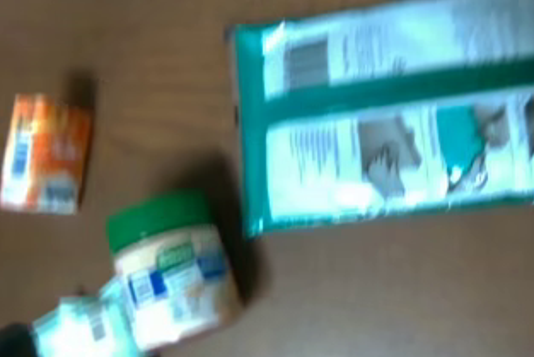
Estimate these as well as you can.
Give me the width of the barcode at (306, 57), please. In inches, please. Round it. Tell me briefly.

Close to 1in.

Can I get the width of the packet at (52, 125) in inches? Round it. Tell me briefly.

roughly 2in

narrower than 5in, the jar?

yes

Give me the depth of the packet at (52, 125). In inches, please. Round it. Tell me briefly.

Looks like 15in.

